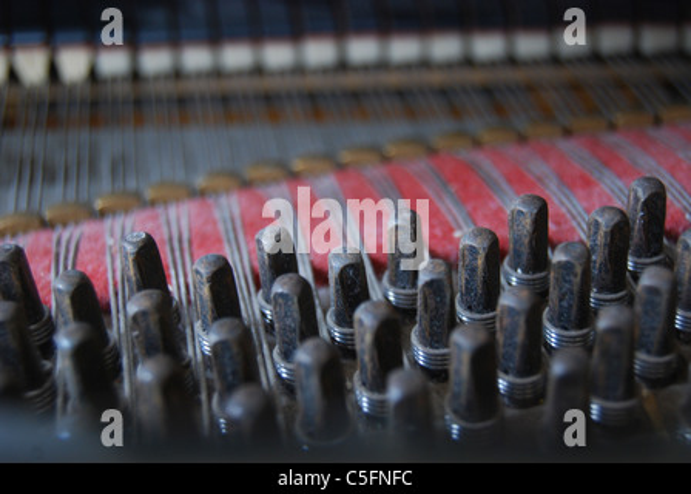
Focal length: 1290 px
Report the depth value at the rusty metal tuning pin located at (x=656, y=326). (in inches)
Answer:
8.3 in.
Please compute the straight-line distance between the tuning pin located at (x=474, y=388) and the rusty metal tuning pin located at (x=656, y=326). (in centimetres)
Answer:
3.4 cm.
